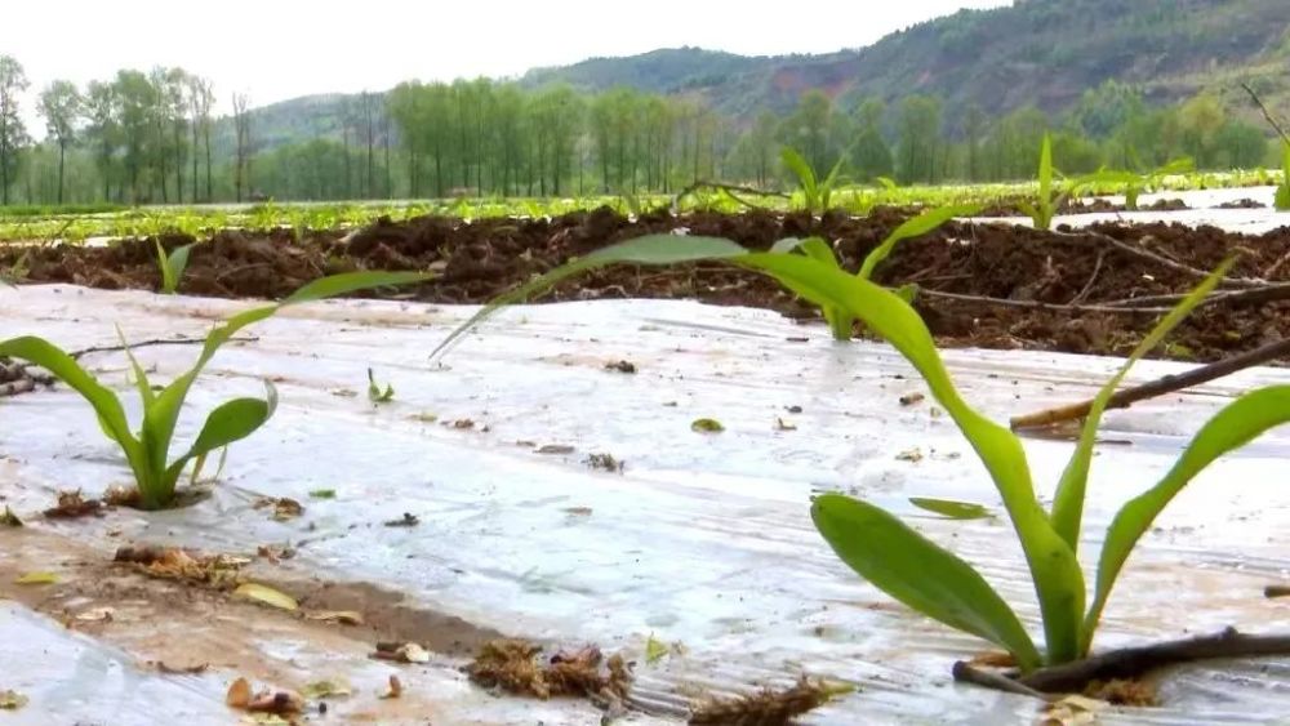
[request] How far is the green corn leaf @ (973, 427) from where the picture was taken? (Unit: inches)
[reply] 25.5 in
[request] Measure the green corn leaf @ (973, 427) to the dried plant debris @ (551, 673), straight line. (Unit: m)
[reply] 0.176 m
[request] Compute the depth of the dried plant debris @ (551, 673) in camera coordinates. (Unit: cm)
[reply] 67.4 cm
